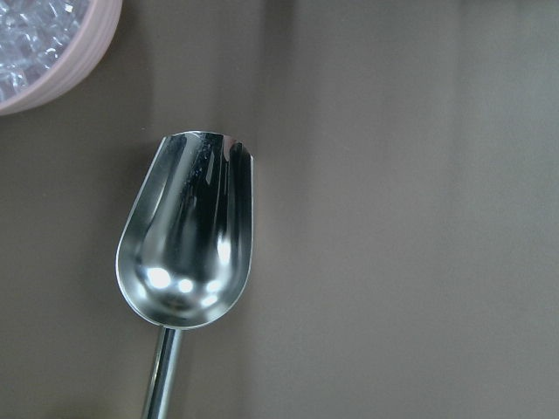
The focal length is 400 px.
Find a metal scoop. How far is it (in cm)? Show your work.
Pixel: (185, 246)
Edges: (117, 275), (247, 275)
Size in pixels = 247 - 117 = 130 px
Physical size ~ 9.3 cm
Distance from the camera = focal length * physical size / size in pixels = 400 * 9.3 / 130 = 28.6 cm
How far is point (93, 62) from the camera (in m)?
0.262
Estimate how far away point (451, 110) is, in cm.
31.1
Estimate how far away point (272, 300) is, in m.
0.332
